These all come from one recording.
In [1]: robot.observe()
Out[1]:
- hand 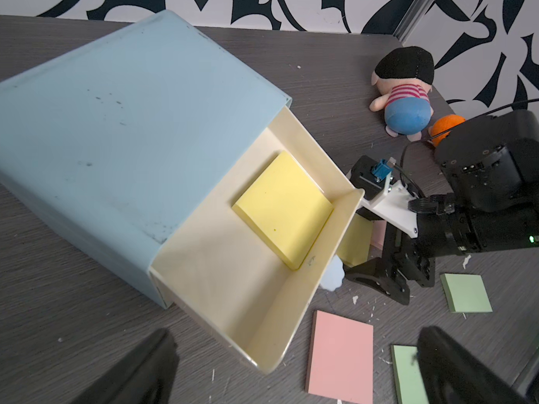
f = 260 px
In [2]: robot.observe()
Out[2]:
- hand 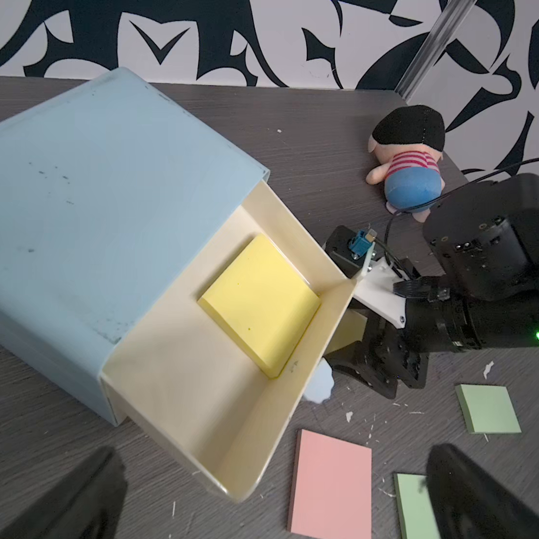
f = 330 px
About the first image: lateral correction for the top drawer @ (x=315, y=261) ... right
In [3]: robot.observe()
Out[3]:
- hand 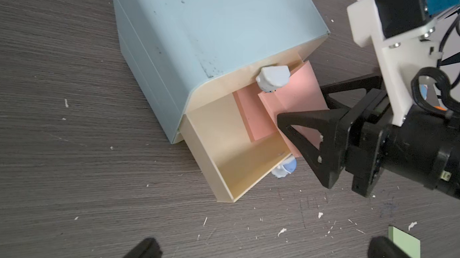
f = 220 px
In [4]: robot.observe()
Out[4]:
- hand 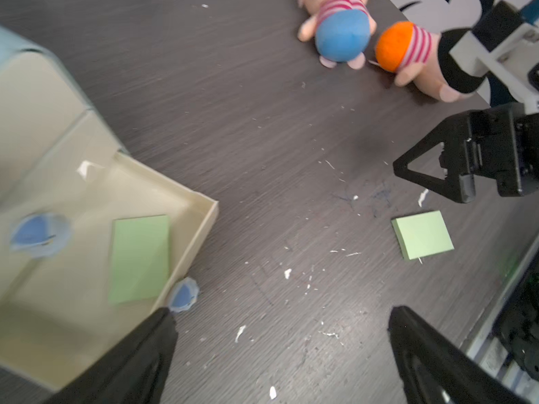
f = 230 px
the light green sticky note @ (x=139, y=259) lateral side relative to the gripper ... left
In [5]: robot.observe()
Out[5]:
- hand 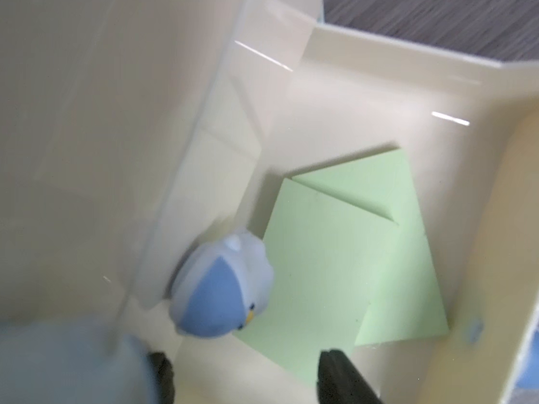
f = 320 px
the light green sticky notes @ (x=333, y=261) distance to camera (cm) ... 14
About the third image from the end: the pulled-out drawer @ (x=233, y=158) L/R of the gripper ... left
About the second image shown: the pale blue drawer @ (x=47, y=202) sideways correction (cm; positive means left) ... +11
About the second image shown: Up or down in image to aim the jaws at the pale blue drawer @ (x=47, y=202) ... up
